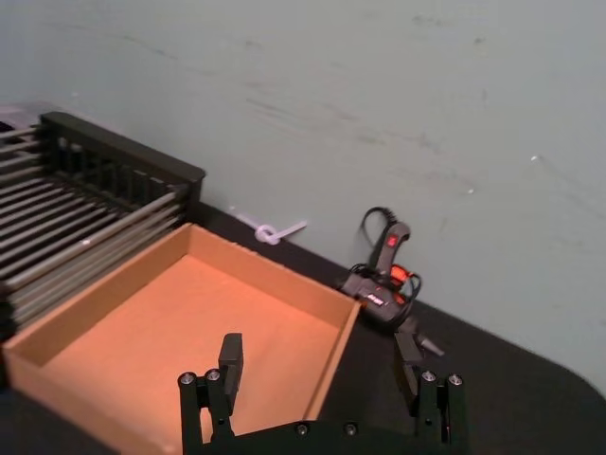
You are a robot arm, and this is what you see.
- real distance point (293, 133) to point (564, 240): 303 mm
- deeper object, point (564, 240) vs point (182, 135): Point (182, 135)
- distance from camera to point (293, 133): 428 mm
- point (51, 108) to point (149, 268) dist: 366 mm
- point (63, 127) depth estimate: 419 mm
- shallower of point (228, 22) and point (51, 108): Point (228, 22)
